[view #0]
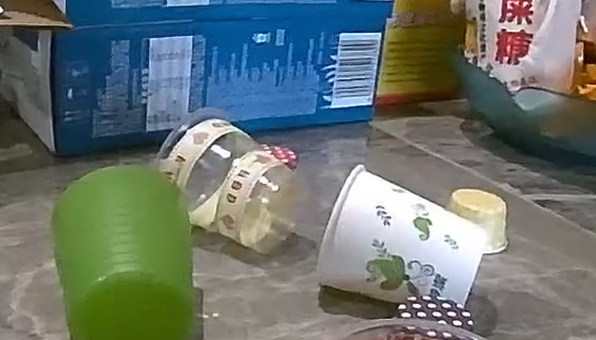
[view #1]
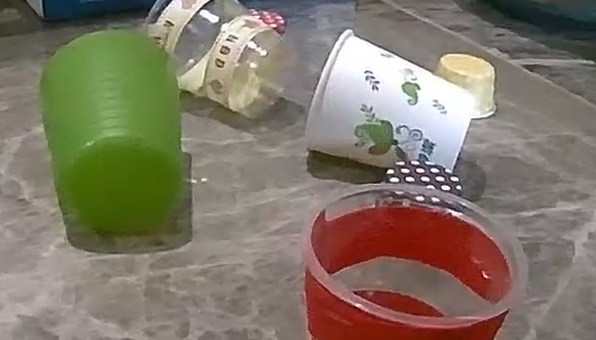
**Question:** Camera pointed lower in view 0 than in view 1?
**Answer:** no

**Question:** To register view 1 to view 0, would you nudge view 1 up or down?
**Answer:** down

